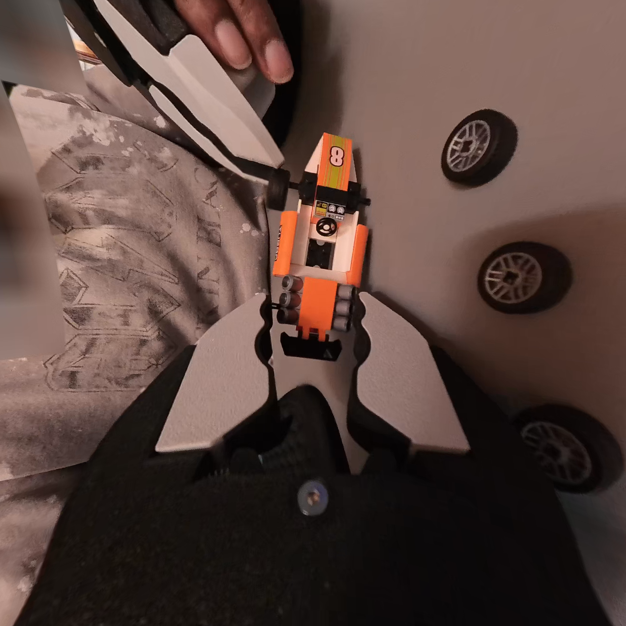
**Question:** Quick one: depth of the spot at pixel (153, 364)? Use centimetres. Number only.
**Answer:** 27.8

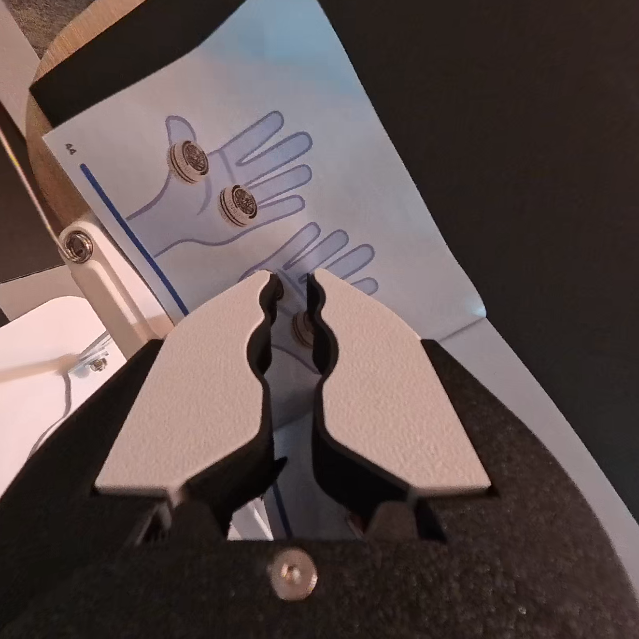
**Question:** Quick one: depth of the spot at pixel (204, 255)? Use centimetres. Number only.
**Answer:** 13.8

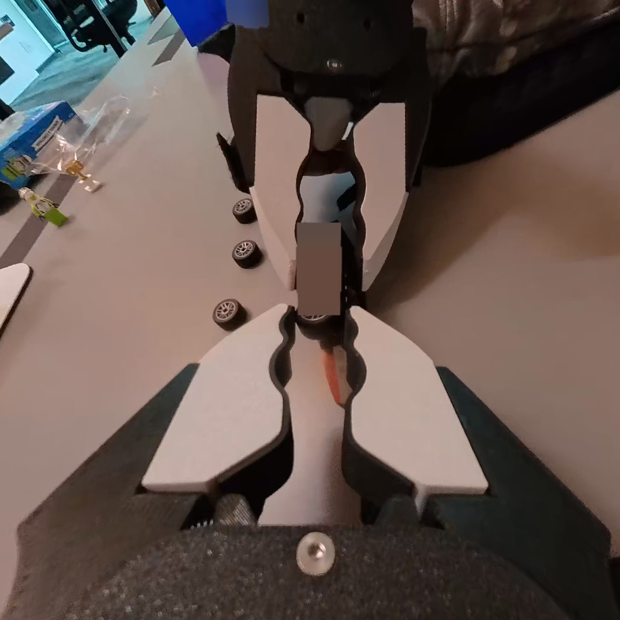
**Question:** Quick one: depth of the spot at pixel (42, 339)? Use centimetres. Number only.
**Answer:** 28.2

